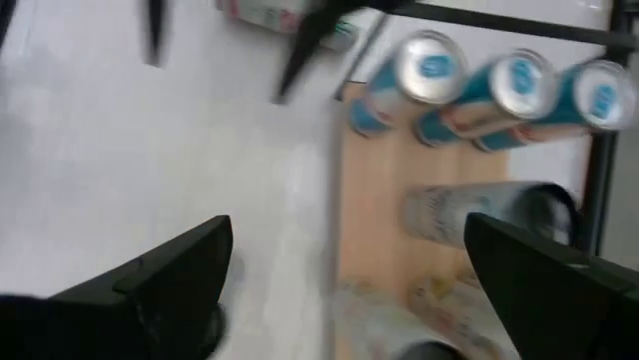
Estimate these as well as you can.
> How far do you reckon the light-brown shelf board at [399, 190] is from pixel [37, 73] in metres? Number only.
0.406
> Can you see whether pixel [533, 196] or the light-brown shelf board at [399, 190] is farther from the camera?
light-brown shelf board at [399, 190]
> Depth of pixel [186, 106] from the viewer in metres? Number only.
0.365
